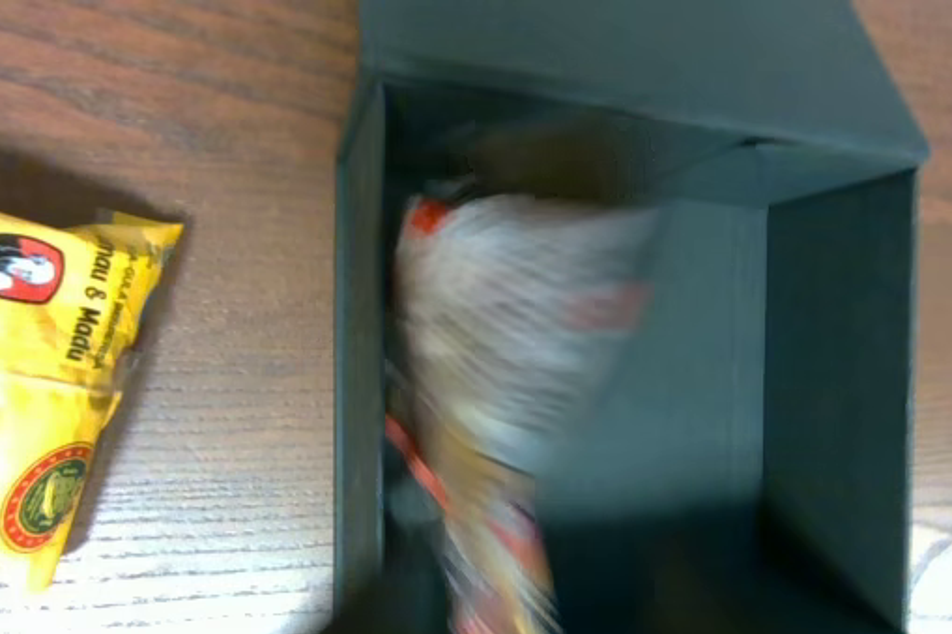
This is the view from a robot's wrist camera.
Q1. From the tips of the fingers, how far is it to the puffed yellow packet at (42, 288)?
(1) 22.2 cm
(2) 14.8 cm
(3) 33.4 cm
(4) 50.2 cm
A1. (2)

